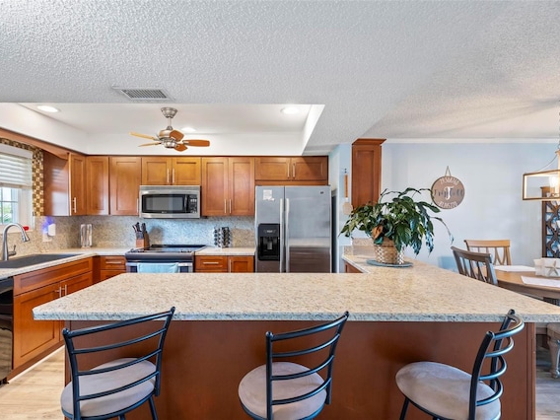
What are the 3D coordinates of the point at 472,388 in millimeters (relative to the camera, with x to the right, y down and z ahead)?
(651, 604, 933)

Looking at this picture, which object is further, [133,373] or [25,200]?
[25,200]

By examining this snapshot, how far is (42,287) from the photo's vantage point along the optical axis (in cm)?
249

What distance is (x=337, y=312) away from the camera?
114 cm

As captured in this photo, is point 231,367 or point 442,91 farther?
point 442,91

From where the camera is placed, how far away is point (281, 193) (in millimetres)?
3291

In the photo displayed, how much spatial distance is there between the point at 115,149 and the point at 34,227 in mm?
1312

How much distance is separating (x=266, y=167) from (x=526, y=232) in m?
3.68

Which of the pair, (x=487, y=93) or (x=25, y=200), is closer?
(x=487, y=93)

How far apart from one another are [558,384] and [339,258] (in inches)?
78.2

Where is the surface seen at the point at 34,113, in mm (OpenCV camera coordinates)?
(-2597, -1015, 2882)

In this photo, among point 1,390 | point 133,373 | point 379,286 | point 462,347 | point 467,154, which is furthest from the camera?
point 467,154

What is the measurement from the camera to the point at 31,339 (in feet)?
7.70

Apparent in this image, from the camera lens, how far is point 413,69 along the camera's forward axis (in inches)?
57.8

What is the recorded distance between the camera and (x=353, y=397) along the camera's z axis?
1308 mm

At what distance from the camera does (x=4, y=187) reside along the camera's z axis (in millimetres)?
2904

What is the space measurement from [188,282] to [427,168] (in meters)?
3.54

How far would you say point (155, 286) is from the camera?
1527mm

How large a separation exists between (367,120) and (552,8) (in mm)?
1155

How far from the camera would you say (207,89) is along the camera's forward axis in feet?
5.59

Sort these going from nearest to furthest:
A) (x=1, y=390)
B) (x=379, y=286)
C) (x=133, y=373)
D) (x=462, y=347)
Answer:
(x=133, y=373) < (x=462, y=347) < (x=379, y=286) < (x=1, y=390)

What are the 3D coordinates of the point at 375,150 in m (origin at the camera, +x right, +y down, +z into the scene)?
(1.13, -0.71, 3.28)

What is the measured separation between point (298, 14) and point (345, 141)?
2069 mm
